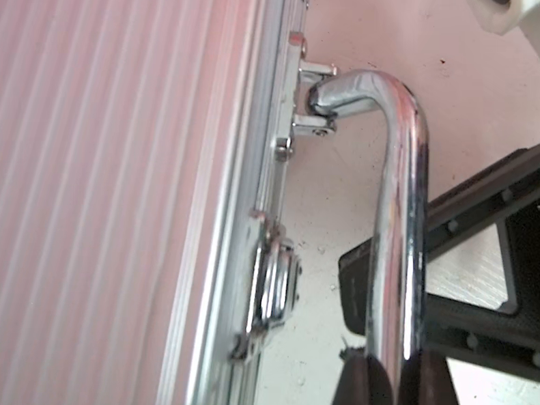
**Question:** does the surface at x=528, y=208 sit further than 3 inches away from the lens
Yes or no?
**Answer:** yes

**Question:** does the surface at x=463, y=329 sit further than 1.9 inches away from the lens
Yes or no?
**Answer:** yes

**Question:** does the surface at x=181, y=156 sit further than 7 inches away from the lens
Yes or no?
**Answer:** no

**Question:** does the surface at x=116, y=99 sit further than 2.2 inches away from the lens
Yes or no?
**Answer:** yes

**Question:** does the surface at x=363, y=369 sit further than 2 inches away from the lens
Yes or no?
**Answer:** yes

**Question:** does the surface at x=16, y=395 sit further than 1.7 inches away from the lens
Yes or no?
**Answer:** yes

